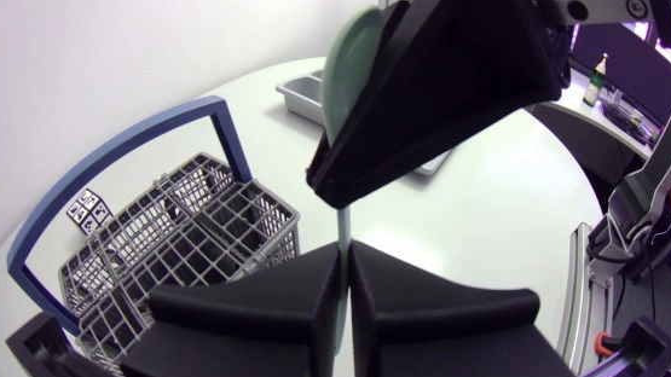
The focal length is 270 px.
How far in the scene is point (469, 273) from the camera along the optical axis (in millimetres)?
312

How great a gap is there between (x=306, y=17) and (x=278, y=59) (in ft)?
0.61

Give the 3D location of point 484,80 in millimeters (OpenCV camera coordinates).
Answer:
(44, -32, 68)

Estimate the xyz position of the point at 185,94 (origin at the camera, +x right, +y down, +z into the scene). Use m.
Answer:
(-0.396, -0.241, 0.613)

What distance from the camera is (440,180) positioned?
434mm

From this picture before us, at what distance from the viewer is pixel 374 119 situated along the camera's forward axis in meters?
0.07

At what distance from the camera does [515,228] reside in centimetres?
36.1

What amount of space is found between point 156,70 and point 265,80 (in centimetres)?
30.0

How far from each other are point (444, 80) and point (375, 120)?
0.076ft

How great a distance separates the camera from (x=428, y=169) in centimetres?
40.6

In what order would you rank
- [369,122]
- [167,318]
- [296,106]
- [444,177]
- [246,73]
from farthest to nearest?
[246,73] → [296,106] → [444,177] → [369,122] → [167,318]

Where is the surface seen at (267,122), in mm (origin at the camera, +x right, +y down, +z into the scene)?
(-139, -134, 539)

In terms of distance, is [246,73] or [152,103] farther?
[246,73]

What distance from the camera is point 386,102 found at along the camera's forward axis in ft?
0.22

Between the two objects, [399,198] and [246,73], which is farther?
[246,73]

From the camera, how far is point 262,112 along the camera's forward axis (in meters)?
0.57

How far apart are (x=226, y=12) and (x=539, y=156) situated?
0.86 metres

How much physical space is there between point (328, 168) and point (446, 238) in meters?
0.32

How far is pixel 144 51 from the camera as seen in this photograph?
1.491ft

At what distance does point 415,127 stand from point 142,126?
0.527 feet

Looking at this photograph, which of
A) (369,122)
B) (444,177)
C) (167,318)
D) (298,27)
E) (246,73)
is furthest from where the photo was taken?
(298,27)

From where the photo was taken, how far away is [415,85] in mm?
67

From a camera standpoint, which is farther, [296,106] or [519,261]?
[296,106]
